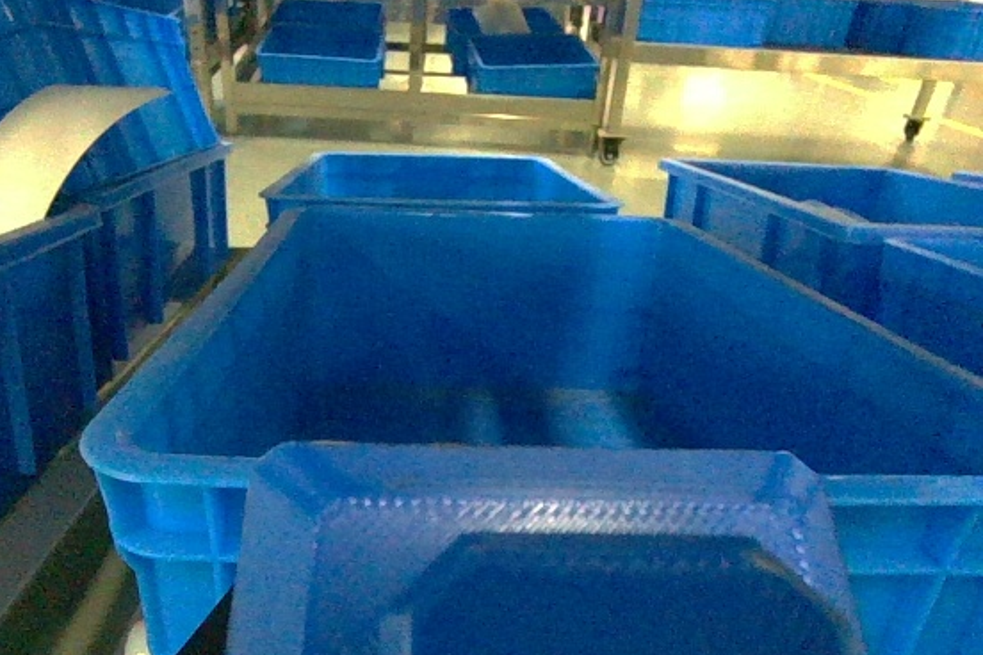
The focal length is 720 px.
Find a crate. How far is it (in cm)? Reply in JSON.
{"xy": [360, 180], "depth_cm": 101.6}
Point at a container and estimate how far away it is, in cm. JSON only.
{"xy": [814, 221], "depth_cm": 63.0}
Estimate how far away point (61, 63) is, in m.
0.589
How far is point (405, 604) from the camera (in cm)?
6.6
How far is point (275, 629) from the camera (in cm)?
7.3
